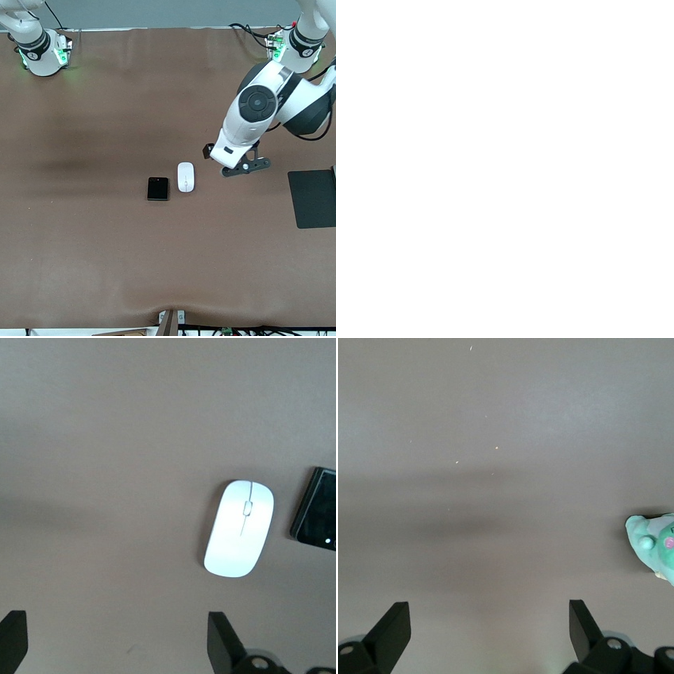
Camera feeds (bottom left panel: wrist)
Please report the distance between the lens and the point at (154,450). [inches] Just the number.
13.1
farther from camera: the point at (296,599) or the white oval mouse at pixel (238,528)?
point at (296,599)
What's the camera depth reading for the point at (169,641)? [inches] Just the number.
15.5
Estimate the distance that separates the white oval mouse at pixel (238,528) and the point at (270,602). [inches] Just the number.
4.6
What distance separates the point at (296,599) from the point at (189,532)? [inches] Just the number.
6.2
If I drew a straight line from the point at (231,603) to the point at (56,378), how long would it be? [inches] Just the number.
12.8
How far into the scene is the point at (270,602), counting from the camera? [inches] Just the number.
15.2
